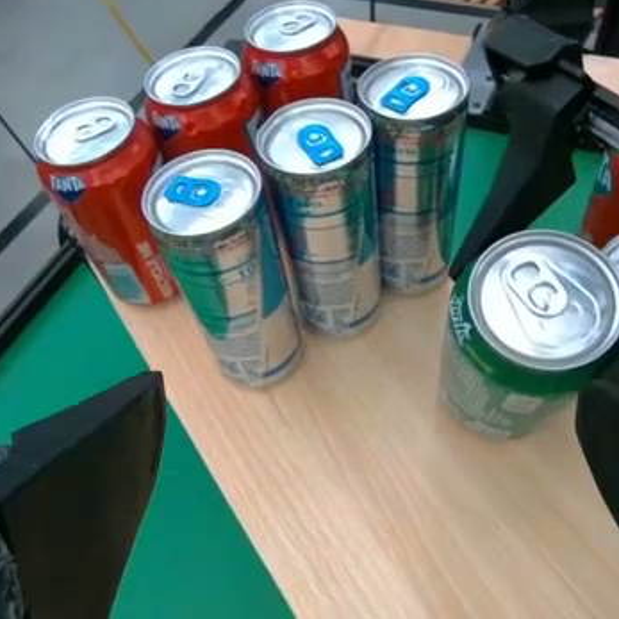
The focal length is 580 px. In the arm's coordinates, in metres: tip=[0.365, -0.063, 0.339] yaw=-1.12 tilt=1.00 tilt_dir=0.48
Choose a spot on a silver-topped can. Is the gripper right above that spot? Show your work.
Silver-topped can: at (206, 200)
Going straight down, the gripper lands at: (360, 601)
Error right in the picture: about -0.058 m
Error up in the picture: about 0.129 m
Picture right, in the arm's axes = (cos(yaw), sin(yaw)) = (cos(-1.12), sin(-1.12)) = (0.436, -0.900)
Picture up, in the arm's axes = (-sin(yaw), cos(yaw)) = (0.900, 0.436)
Move = error right * picture right + error up * picture up = -0.058 * (0.436, -0.900) + 0.129 * (0.900, 0.436) = (0.091, 0.108) m
Target = tip + move = (0.365, -0.063) + (0.091, 0.108) = (0.456, 0.045) m
Length of the move = sqrt(0.091^2 + 0.108^2) = 0.141 m
Lined up (within 0.02 m)? 0.141 >= 0.02, so no
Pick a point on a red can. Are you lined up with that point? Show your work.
Red can: at (95, 145)
Going straight down, the gripper lands at: (360, 601)
Error right in the picture: about -0.126 m
Error up in the picture: about 0.192 m
Picture right, in the arm's axes = (cos(yaw), sin(yaw)) = (cos(-1.12), sin(-1.12)) = (0.436, -0.900)
Picture up, in the arm's axes = (-sin(yaw), cos(yaw)) = (0.900, 0.436)
Move = error right * picture right + error up * picture up = -0.126 * (0.436, -0.900) + 0.192 * (0.900, 0.436) = (0.118, 0.197) m
Target = tip + move = (0.365, -0.063) + (0.118, 0.197) = (0.483, 0.134) m
Length of the move = sqrt(0.118^2 + 0.197^2) = 0.230 m
Lined up (within 0.02 m)? 0.230 >= 0.02, so no
